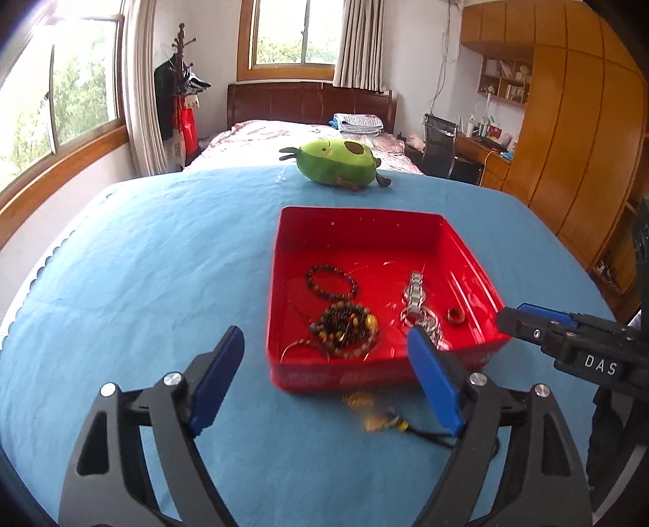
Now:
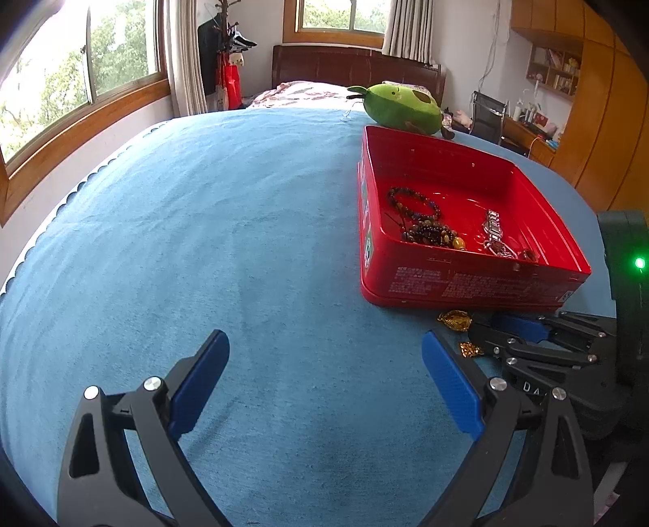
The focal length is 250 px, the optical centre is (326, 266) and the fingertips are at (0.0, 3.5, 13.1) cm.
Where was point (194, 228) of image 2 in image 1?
[142, 323]
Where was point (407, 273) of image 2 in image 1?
[299, 376]
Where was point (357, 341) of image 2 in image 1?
[269, 422]
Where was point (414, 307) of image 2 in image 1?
[320, 392]
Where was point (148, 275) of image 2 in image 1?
[111, 368]
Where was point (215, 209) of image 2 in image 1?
[158, 303]
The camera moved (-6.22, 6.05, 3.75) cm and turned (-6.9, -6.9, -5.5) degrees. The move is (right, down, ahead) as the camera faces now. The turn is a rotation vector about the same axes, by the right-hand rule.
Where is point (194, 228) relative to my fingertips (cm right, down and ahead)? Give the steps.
Same point in image 1: (142, 323)
Lens distortion: too large to triangulate
Estimated depth ≈ 24.0 cm
Right of the camera ≈ -14.2 cm
Down from the camera ≈ -4.2 cm
Offset = (right, down, depth) − fingertips = (-14.2, -4.2, 24.0) − (0.0, 3.5, 13.1) = (-14.2, -7.7, 10.9) cm
Is that point where the fingertips would close? no
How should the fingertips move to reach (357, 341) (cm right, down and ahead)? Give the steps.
Same point in image 1: (269, 422)
Lens distortion: too large to triangulate
Estimated depth ≈ 17.4 cm
Right of the camera ≈ 2.3 cm
Down from the camera ≈ 5.4 cm
Offset = (right, down, depth) − fingertips = (2.3, 5.4, 17.4) − (0.0, 3.5, 13.1) = (2.3, 1.9, 4.3) cm
Is that point where the fingertips would close? no
